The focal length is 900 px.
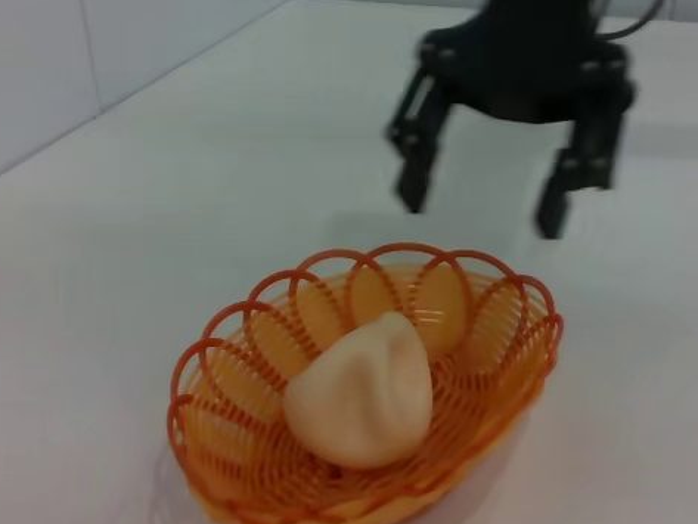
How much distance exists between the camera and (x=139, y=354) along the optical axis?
417 millimetres

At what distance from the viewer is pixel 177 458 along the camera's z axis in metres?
0.297

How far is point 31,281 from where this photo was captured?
474 mm

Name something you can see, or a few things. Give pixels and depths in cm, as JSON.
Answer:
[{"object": "pastry", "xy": [362, 390], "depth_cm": 32.8}]

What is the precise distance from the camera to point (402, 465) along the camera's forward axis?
13.41 inches

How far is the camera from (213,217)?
1.733 ft

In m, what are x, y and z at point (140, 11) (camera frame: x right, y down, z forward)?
(-0.159, -0.193, 0.683)

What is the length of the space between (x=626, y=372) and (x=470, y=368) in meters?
0.073

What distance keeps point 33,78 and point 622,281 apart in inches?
15.39

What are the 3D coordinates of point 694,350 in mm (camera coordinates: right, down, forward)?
(158, 40, 421)

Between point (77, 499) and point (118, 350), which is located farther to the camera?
point (118, 350)

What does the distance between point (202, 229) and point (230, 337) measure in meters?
0.166

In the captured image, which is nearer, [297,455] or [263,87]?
[297,455]

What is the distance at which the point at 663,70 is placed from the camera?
74.0 cm

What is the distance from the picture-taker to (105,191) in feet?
1.840

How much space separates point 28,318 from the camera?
17.52 inches

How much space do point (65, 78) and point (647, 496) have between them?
0.463 metres
